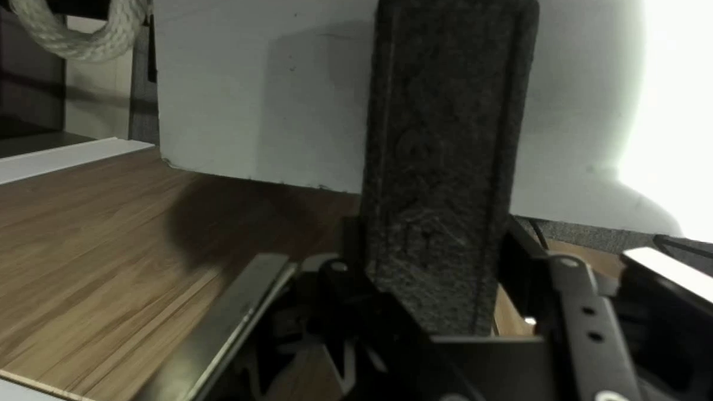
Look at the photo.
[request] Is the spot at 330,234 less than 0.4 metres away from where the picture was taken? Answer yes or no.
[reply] No
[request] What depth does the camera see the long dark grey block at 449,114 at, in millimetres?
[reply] 142 millimetres
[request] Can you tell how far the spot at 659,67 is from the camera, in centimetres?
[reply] 17.1 centimetres
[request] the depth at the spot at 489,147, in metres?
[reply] 0.143 metres
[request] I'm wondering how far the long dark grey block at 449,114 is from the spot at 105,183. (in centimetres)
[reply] 97.9 centimetres
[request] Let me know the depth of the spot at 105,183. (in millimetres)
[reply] 937 millimetres
